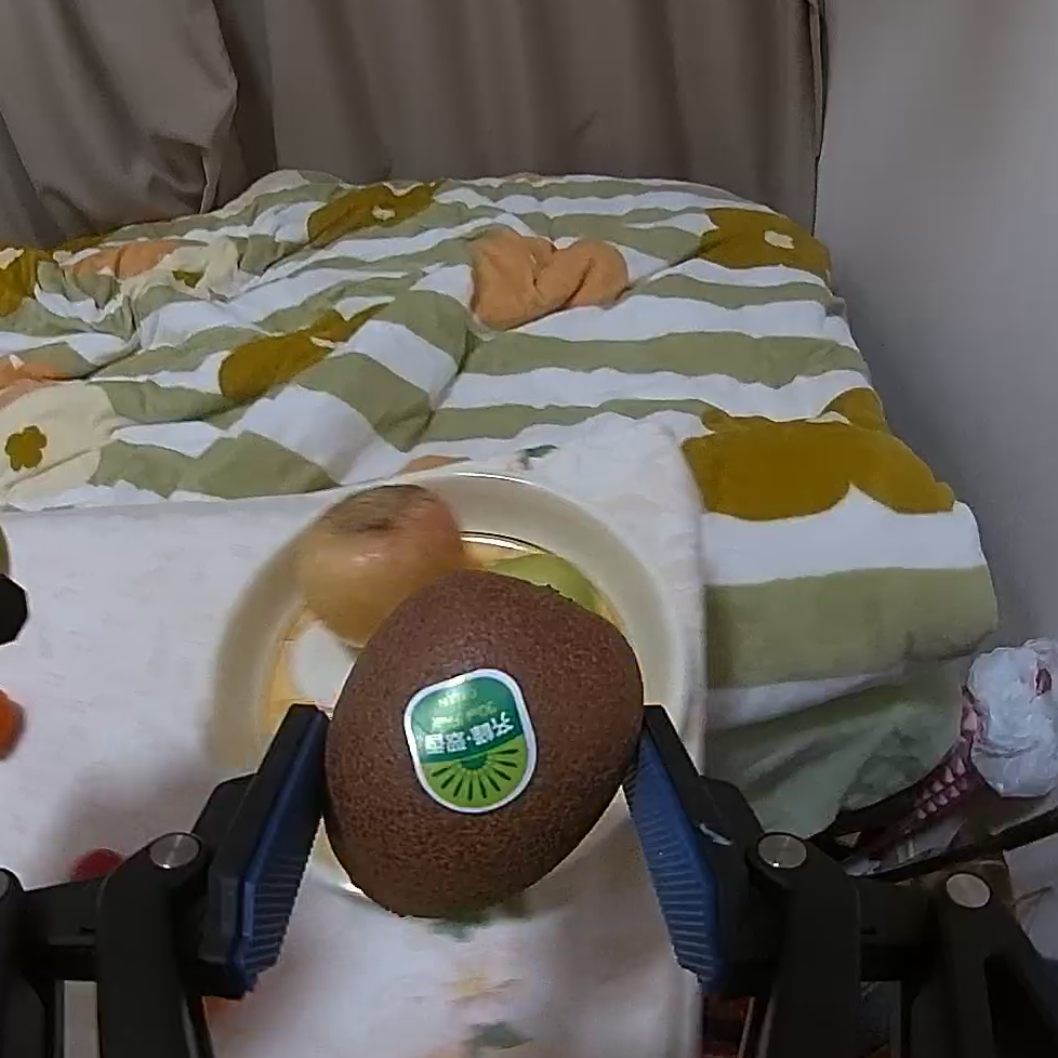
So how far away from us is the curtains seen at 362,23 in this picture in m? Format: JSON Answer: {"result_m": 0.976}
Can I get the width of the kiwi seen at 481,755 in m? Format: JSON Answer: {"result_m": 0.046}
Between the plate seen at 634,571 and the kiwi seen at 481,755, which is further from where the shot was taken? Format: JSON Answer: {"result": "plate"}
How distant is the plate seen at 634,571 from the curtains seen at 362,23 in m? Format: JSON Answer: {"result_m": 1.287}
